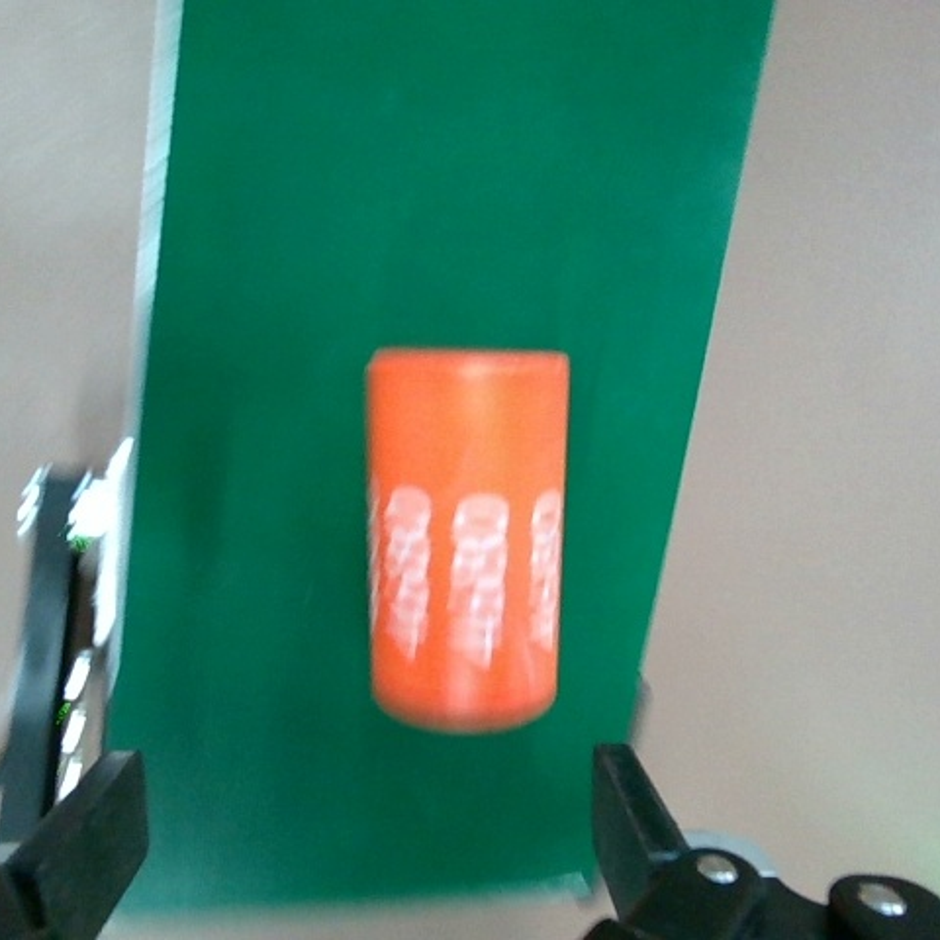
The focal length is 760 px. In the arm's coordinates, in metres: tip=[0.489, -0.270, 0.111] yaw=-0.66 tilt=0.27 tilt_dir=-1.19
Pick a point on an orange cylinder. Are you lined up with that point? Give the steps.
Orange cylinder: at (465, 539)
Where the gripper would land: (346, 676)
Offset right in the image ~ 0.025 m
Offset up in the image ~ 0.045 m
Image right, in the arm's axes = (cos(yaw), sin(yaw)) = (cos(-0.66), sin(-0.66)) = (0.790, -0.613)
Image up, in the arm's axes = (-sin(yaw), cos(yaw)) = (0.613, 0.790)
Move = offset right * image right + offset up * image up = 0.025 * (0.790, -0.613) + 0.045 * (0.613, 0.790) = (0.047, 0.020) m
Target = tip + move = (0.489, -0.270) + (0.047, 0.020) = (0.536, -0.250) m
Length of the move = sqrt(0.047**2 + 0.020**2) = 0.051 m
Lined up (within 0.02 m)? 0.051 >= 0.02, so no
